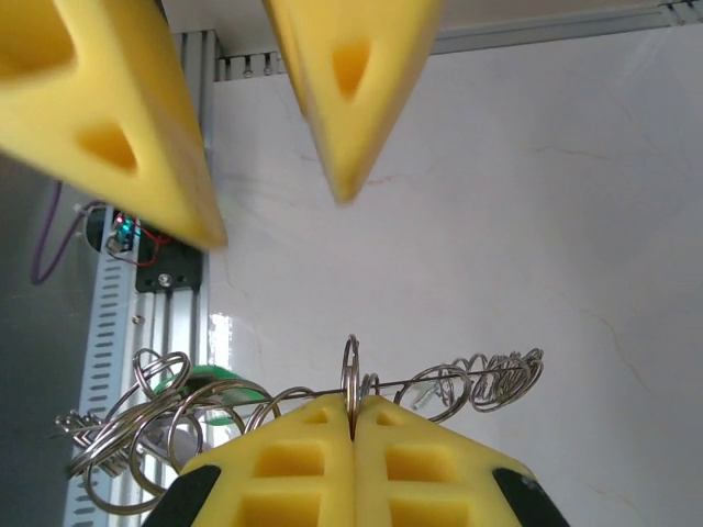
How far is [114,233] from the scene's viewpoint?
50.0 centimetres

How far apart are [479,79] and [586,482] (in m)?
0.49

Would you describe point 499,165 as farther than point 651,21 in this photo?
No

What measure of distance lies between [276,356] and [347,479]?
0.39m

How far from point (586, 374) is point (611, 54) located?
45.3 cm

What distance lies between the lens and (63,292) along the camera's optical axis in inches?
18.67

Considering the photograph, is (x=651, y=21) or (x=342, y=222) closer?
(x=342, y=222)

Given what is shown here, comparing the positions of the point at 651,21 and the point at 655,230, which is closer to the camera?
the point at 655,230

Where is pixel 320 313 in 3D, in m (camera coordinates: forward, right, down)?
(0.453, -0.031, 0.052)

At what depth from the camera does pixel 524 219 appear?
489mm

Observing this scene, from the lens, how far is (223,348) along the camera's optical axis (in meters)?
0.44

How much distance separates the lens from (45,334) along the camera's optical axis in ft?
1.49

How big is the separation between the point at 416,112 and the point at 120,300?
422 millimetres

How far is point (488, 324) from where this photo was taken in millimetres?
441

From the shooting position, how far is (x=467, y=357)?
1.406 feet

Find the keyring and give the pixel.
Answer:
(352, 379)

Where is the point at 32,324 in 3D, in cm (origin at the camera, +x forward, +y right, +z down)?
(46.0, -34.1, 6.6)

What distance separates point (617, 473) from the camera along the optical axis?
0.38 metres
